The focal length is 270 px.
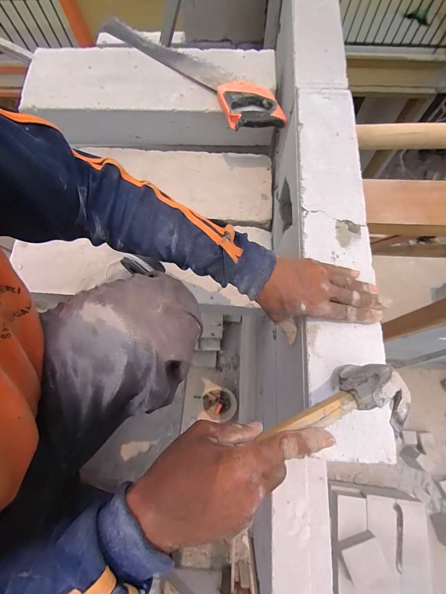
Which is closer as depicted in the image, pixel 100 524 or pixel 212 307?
pixel 100 524

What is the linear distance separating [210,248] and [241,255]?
38 millimetres

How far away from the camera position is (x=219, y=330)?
100.40 inches

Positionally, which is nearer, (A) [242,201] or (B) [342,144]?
(B) [342,144]

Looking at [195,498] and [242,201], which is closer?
[195,498]

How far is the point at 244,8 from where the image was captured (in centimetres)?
100.7

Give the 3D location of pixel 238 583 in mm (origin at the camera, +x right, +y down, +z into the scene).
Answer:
(116, 2144, 2012)

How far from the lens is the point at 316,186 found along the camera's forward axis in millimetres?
431

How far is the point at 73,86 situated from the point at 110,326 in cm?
69.4

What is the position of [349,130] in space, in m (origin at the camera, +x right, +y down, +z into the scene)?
(0.219, -0.287, 0.464)

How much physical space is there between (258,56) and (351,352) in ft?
2.494

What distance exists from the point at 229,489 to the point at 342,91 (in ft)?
2.113

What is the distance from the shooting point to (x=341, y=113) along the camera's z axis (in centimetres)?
47.8

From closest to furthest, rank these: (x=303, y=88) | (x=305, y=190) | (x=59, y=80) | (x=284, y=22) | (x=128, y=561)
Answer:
(x=128, y=561) < (x=305, y=190) < (x=303, y=88) < (x=59, y=80) < (x=284, y=22)

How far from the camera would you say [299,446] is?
0.231 metres

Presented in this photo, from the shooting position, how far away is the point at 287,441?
228 millimetres

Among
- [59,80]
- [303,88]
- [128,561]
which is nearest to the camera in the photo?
[128,561]

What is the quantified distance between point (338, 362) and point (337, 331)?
39mm

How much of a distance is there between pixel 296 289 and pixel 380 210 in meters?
0.339

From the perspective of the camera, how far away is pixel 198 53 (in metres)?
0.666

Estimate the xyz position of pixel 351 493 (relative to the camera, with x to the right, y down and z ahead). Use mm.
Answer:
(1011, 1552, 2122)

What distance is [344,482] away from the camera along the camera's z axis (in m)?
2.285

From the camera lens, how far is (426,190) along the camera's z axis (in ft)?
1.779
